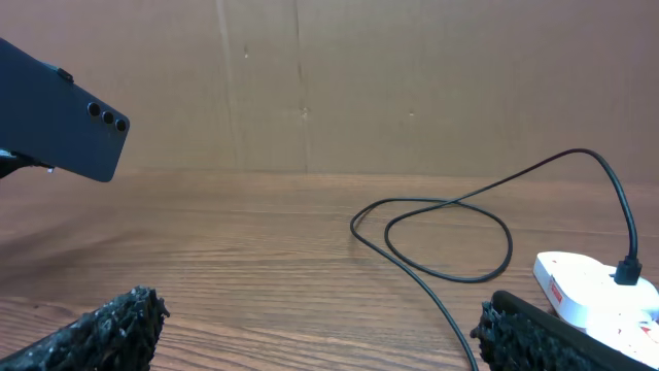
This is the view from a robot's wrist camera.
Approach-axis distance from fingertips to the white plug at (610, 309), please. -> 124 millimetres
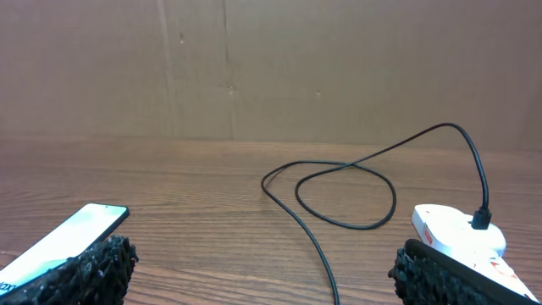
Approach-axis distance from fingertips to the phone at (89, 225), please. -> 223 millimetres
